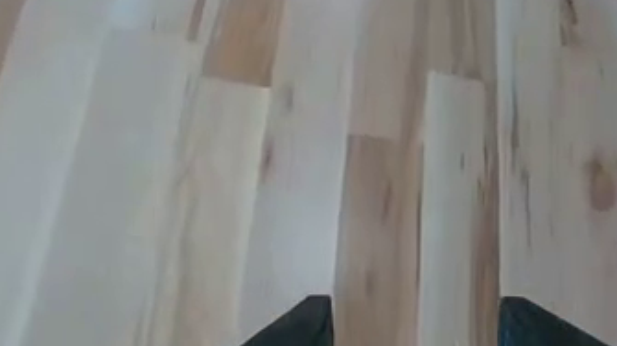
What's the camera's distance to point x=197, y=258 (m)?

0.288

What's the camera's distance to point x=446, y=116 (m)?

0.338

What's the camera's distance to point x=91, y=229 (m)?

0.288

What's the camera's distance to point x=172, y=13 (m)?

0.345

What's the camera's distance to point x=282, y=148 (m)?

0.318

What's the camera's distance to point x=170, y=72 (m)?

0.329

